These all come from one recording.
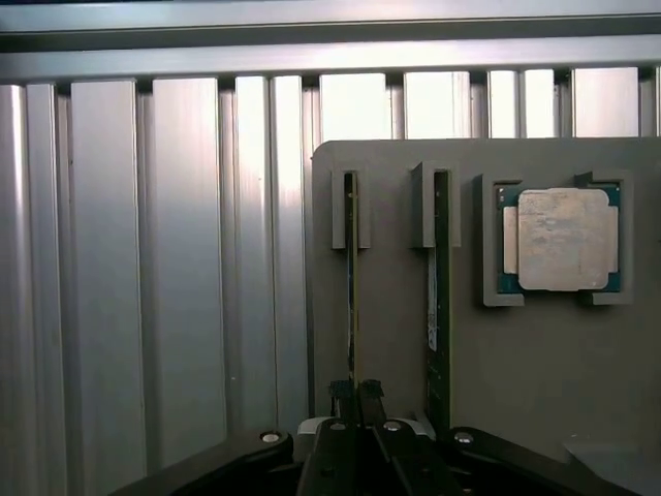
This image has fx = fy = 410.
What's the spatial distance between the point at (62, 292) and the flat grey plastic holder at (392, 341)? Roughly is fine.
16 cm.
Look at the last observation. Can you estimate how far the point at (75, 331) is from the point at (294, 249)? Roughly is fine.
11 cm.
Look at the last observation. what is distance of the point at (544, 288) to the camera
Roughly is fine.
17 cm.
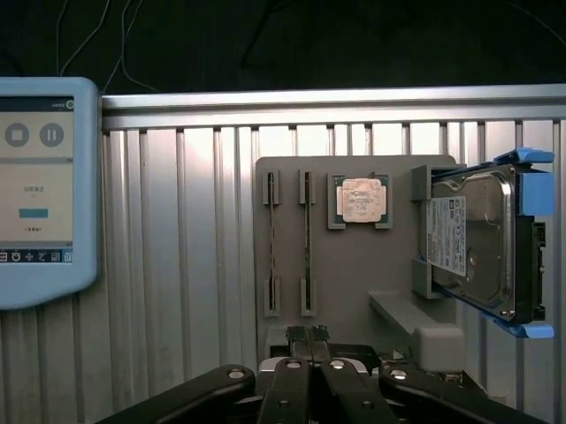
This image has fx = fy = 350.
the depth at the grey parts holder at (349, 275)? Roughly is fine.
36 cm.
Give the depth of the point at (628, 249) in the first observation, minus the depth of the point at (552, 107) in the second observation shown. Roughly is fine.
-19 cm.
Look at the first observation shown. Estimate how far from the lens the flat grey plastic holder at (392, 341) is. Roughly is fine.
18 cm.
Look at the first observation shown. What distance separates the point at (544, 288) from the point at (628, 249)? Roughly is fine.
4 cm.
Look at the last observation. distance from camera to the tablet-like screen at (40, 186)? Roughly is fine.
34 cm.
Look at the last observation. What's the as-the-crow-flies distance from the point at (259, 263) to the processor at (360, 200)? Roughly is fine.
12 cm.
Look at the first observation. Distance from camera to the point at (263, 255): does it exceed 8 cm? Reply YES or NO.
YES.
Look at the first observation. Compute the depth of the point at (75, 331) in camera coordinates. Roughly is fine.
19 cm.
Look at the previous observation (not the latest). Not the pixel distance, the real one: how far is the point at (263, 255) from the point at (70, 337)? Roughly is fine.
10 cm.
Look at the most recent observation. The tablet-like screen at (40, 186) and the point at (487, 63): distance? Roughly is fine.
135 cm.
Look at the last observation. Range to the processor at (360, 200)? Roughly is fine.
35 cm.
